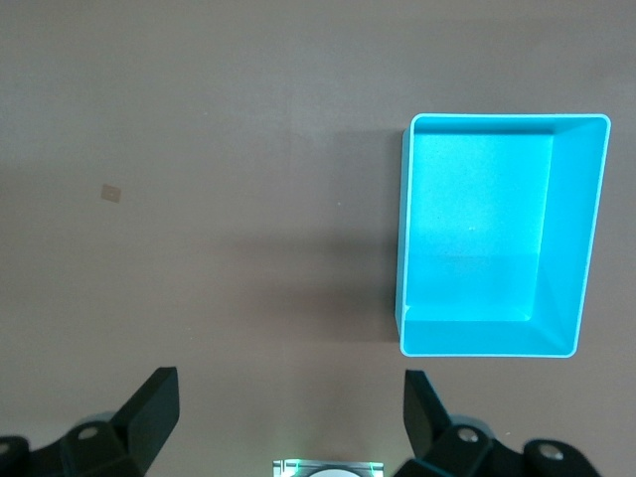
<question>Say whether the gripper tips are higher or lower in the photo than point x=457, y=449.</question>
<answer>higher</answer>
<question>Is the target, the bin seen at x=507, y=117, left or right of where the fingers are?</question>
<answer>right</answer>
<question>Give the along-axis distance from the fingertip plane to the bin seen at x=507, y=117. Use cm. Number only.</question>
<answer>31.8</answer>
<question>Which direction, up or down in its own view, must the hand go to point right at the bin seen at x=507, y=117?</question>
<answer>up</answer>
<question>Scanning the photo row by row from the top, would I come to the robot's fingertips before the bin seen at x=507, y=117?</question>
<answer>no</answer>
